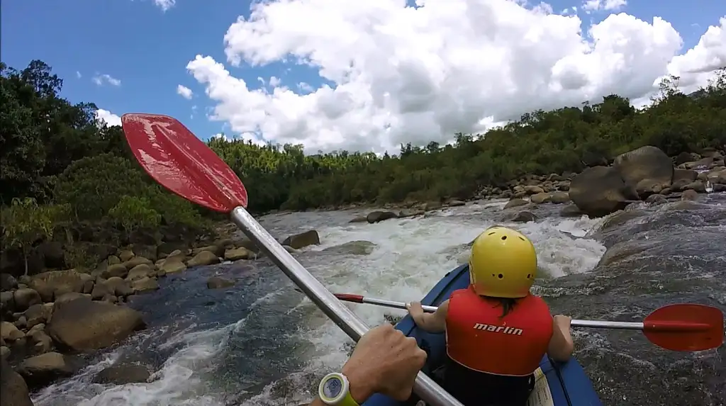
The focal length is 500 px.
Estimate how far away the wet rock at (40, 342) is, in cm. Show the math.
Endpoints: (27, 341), (52, 341)
Physical size ≈ 25.6 cm
Size in the image = 52 − 27 = 25 px
Depth = focal length × physical size / size in the image = 500 × 25.6 / 25 = 512.0 cm
